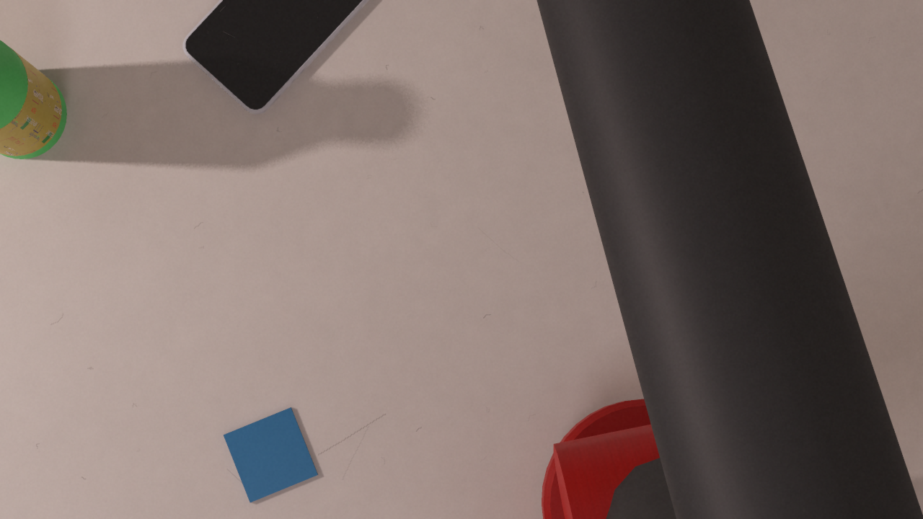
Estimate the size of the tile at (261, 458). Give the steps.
Physical size ≈ 4.6 cm
Edges: (237, 468), (304, 441)
Size in pixels = √((304 − 237)² + (468 − 441)²) = 72 px
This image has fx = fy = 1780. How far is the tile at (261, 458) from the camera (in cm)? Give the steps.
Depth = focal length × physical size ÷ size in pixels = 1780 × 4.6 ÷ 72 = 113.7 cm
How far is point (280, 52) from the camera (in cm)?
113.4
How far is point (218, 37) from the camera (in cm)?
113.5
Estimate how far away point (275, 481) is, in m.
1.116
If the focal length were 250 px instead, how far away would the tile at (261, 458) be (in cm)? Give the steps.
Depth = focal length × physical size ÷ size in pixels = 250 × 4.6 ÷ 72 = 16.0 cm
